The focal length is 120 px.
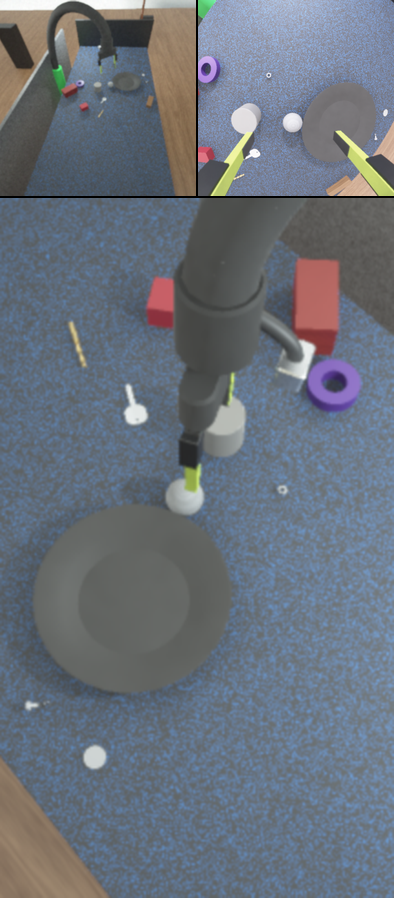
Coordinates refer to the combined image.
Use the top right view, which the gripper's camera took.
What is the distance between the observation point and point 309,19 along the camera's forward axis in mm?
253

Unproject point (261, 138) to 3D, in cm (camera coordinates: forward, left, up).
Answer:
(28.2, 8.5, -10.3)

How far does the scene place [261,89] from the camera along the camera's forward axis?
0.870ft

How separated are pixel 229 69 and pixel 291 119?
18.2cm

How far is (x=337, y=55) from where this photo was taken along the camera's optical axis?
0.899 ft

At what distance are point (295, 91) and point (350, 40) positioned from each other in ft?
0.65

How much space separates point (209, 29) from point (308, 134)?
1.221 feet

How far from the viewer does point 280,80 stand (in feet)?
0.88

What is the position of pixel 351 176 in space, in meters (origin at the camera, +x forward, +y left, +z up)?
(0.343, -0.206, -0.283)

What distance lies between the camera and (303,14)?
24.9 cm

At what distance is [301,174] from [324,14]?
0.45 meters

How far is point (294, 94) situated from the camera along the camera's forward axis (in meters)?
0.28

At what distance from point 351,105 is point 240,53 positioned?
0.30m

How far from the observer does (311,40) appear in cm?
26.2

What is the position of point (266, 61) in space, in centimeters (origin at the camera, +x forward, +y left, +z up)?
(25.7, 6.6, 8.3)

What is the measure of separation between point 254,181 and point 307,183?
16.8cm

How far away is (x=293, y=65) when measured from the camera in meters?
0.27

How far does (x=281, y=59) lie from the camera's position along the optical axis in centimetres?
26.1
